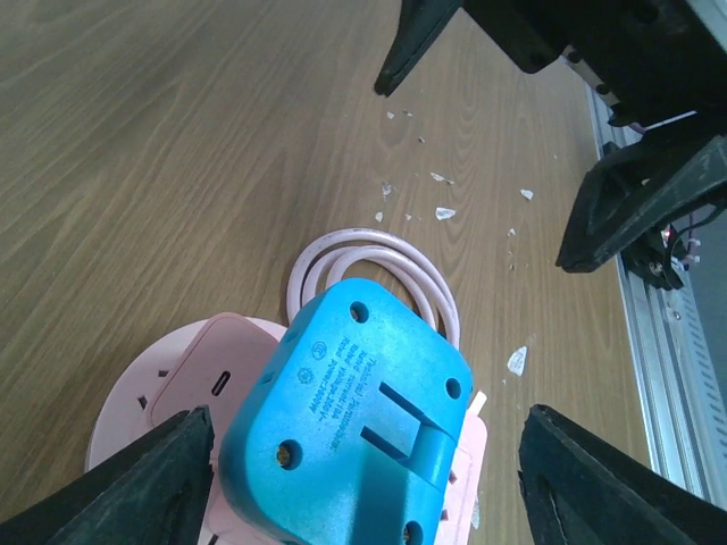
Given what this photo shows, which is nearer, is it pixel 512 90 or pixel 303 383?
pixel 303 383

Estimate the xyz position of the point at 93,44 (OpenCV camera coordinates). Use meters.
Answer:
(-0.146, -0.127, 0.240)

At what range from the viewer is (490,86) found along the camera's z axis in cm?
46.6

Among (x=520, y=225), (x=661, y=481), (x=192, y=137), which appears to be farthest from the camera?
(x=520, y=225)

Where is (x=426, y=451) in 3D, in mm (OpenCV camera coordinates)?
(16, 42, 108)

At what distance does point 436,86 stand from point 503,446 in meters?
0.31

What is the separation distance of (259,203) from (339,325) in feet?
0.52

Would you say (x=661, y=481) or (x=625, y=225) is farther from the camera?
(x=625, y=225)

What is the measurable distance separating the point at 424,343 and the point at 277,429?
50mm

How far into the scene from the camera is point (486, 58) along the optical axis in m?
0.49

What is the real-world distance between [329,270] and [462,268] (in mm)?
109

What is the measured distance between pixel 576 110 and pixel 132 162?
543 mm

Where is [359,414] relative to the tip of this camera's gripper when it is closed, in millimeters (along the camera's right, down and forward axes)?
(-1, -3, 6)

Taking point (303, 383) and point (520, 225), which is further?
point (520, 225)

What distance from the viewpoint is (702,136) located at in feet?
0.51

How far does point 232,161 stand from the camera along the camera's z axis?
0.25 metres

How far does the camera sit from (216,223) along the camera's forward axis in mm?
231

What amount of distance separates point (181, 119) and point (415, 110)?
0.20m

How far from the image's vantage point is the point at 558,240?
0.40 m

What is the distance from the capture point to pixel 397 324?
12.0 centimetres

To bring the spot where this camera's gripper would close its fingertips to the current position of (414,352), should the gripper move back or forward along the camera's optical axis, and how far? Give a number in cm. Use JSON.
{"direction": "forward", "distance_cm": 2.4}

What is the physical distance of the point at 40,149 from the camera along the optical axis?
0.20m

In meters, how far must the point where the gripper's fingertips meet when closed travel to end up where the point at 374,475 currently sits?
0.009

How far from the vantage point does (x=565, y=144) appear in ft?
1.64

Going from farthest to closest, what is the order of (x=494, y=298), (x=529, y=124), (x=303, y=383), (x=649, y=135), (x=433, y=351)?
(x=529, y=124) → (x=494, y=298) → (x=649, y=135) → (x=433, y=351) → (x=303, y=383)

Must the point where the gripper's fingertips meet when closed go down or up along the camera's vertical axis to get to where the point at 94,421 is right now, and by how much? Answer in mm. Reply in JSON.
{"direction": "down", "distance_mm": 21}

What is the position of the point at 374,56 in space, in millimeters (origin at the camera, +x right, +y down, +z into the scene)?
(11, -188, 377)
